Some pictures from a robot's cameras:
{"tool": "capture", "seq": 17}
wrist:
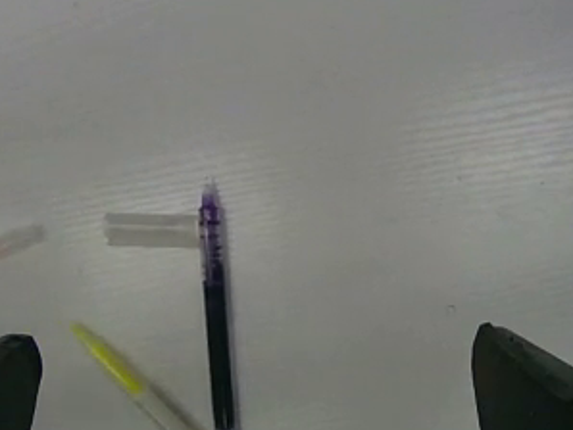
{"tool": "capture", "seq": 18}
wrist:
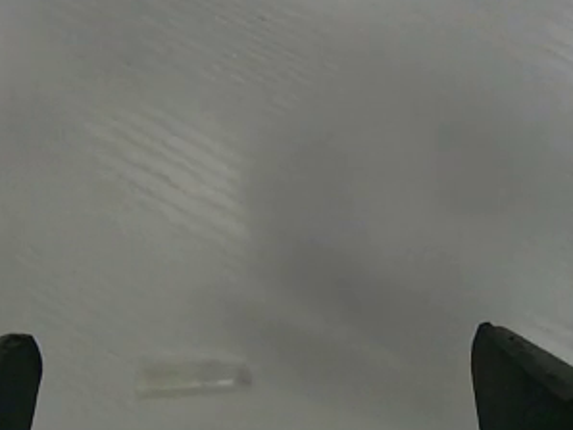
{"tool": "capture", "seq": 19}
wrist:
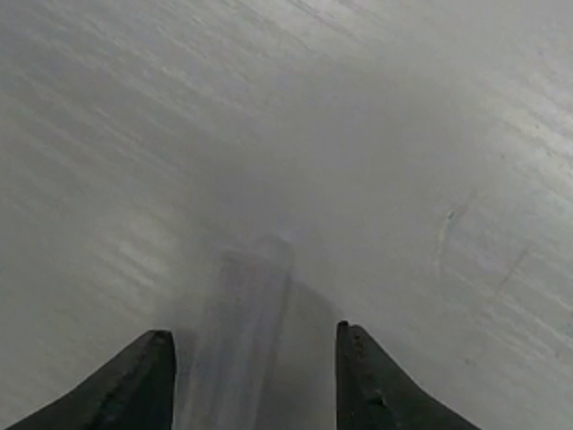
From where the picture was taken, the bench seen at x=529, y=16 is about 5.6 inches away.
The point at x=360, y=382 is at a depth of 4.4 inches.
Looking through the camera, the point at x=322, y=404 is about 6.1 inches away.
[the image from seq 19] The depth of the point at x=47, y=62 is 5.8 inches.
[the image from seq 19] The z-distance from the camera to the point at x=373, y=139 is 5.8 inches.
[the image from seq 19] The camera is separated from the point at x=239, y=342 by 6.1 inches.
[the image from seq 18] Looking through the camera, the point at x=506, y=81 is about 7.9 inches away.
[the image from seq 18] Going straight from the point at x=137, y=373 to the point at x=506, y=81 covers 5.6 inches.
